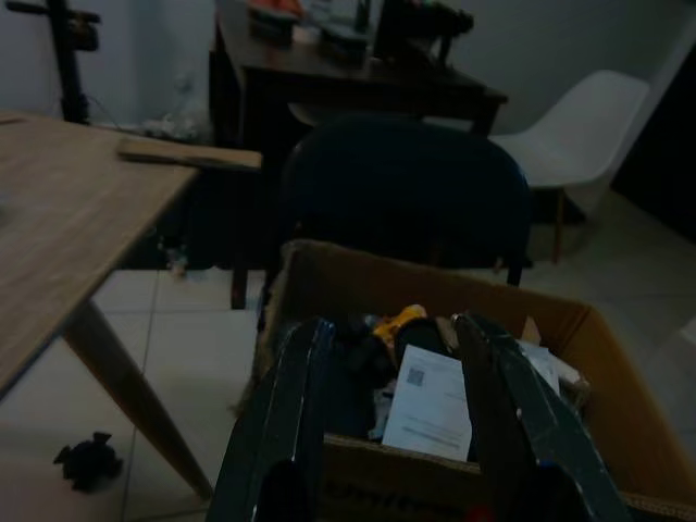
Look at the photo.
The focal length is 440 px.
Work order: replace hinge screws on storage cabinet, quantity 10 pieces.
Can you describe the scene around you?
I'm in a dim room with a pale tiled floor, looking past my gripper at an open cardboard box of mixed items. A wood-topped table is on the left, and a dark chair stands behind the box. Further back there is a dark desk with things on it and another chair to the right.

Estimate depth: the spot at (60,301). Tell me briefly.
Close to 286 mm.

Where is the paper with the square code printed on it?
It is in the open cardboard box, on top of other items.

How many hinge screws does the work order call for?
10 pieces

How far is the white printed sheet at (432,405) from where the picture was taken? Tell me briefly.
The depth is 504 mm.

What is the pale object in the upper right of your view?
It is a white chair with wooden legs.

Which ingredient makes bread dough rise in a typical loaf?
Yeast

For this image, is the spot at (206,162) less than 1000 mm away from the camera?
yep

